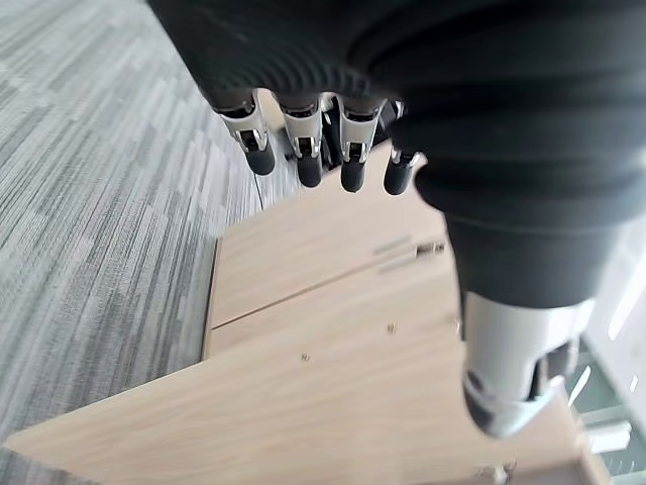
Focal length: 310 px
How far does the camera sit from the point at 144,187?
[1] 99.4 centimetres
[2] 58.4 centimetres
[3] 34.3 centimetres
[1] 99.4 centimetres

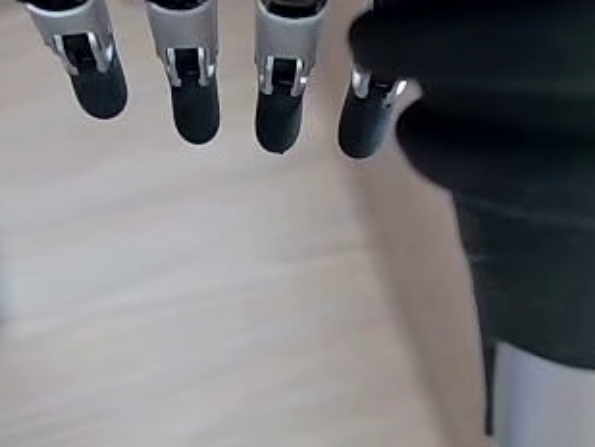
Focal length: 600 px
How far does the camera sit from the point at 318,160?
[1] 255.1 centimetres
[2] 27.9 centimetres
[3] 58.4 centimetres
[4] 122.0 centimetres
[3] 58.4 centimetres

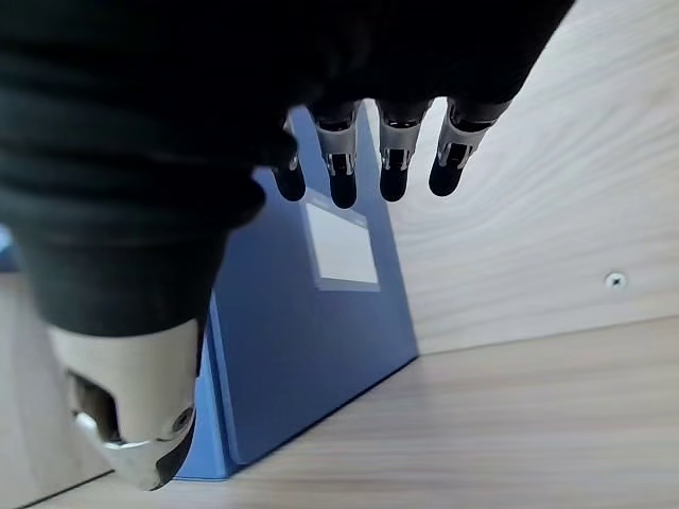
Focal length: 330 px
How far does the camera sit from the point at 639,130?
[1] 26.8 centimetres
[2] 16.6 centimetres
[1] 26.8 centimetres

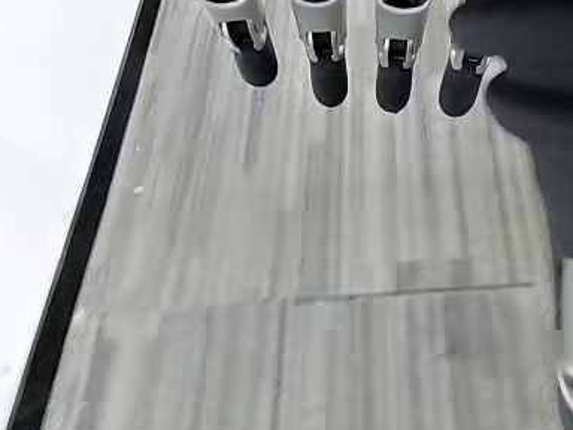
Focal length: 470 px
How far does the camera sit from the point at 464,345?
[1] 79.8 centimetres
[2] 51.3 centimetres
[2] 51.3 centimetres

